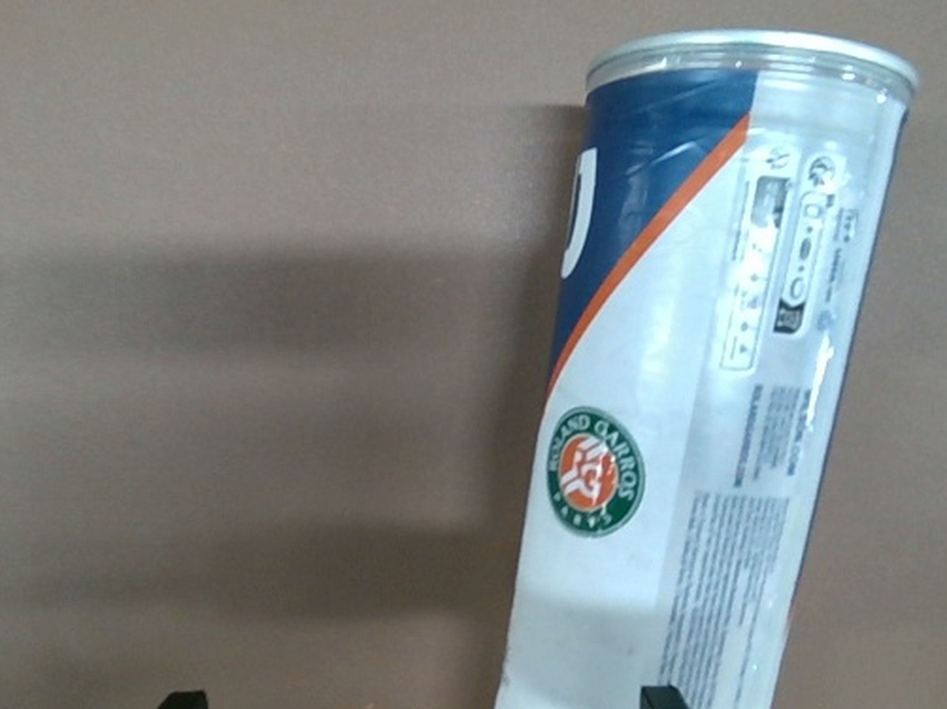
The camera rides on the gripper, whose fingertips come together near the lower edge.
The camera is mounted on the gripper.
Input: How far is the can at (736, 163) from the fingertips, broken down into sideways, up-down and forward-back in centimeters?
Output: 6.2 to the right, 11.5 up, 0.8 back
